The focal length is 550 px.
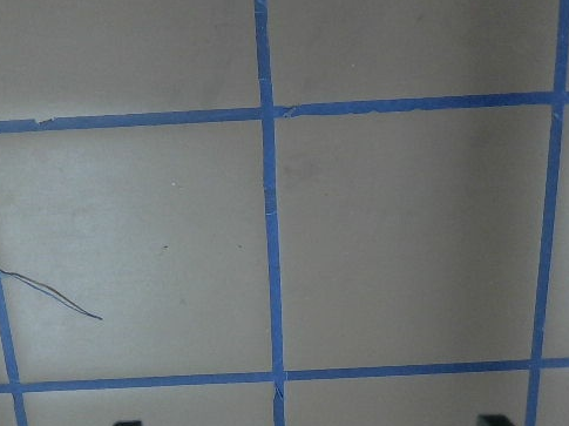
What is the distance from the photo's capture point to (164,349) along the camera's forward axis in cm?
49.3

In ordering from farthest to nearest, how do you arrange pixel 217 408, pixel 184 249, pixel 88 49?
pixel 217 408
pixel 184 249
pixel 88 49

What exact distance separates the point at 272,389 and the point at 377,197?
0.664 feet

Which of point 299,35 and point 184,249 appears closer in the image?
point 299,35

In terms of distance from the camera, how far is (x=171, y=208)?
0.465 m

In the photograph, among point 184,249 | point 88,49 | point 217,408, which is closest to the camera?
point 88,49

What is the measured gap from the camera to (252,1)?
43.2cm

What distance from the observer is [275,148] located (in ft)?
1.500

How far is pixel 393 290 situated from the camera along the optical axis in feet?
1.601

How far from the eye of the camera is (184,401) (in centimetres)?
50.5

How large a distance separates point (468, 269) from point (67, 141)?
1.186 feet

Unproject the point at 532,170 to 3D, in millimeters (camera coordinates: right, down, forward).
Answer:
(209, -35, 469)

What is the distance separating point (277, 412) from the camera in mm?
511

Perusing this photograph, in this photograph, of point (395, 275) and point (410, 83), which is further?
point (395, 275)

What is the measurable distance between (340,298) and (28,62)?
12.88 inches

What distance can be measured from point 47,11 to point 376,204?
30.7 centimetres

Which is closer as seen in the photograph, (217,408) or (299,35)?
(299,35)

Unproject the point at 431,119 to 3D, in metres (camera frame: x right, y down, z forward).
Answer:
(0.120, -0.077, 0.457)

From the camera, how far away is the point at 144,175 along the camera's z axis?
458 millimetres

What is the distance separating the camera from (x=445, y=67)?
448mm

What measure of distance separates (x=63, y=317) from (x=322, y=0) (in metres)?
0.349

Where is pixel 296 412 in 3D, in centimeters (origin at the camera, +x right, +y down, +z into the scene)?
(1.1, 18.9, 51.2)

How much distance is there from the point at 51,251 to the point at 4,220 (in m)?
0.047
